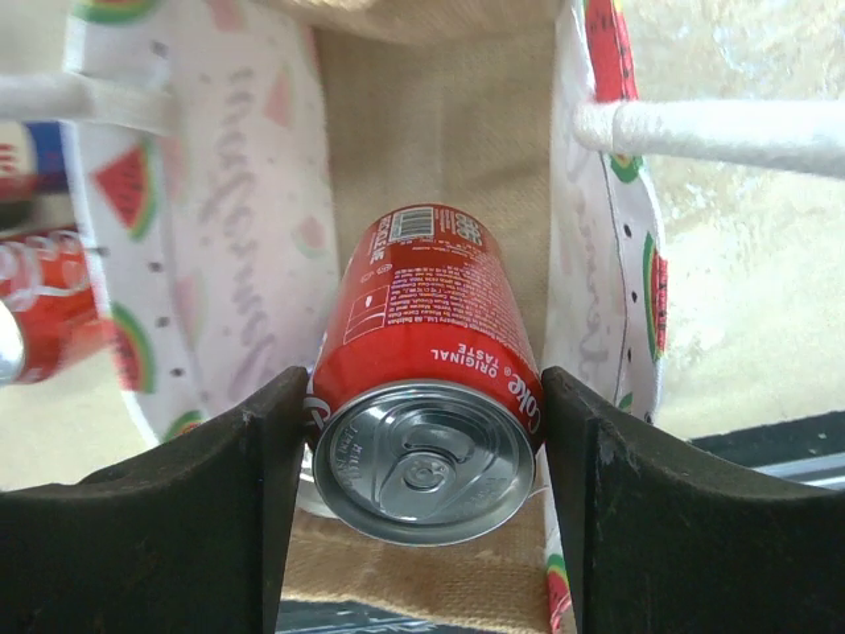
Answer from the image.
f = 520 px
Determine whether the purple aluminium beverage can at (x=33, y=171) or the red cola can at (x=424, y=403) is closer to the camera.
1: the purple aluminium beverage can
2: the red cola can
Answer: 2
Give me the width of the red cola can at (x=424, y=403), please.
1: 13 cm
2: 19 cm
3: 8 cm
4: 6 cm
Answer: 4
